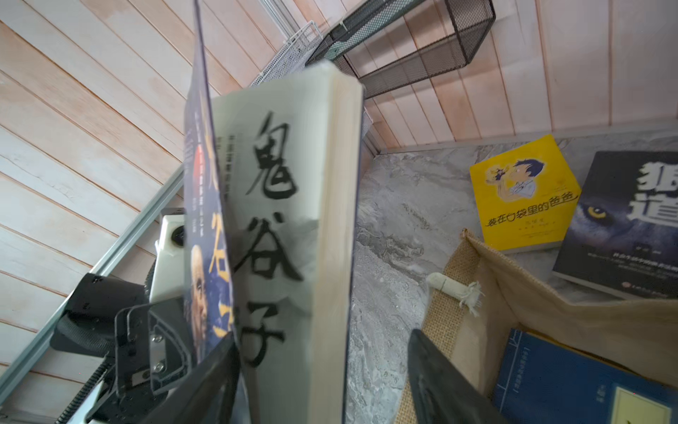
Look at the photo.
Input: Output the position of the dark book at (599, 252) minus the position of the fingertips, along camera axes x right, y down, z forward, in metres.
Output: (0.363, 0.003, 0.221)
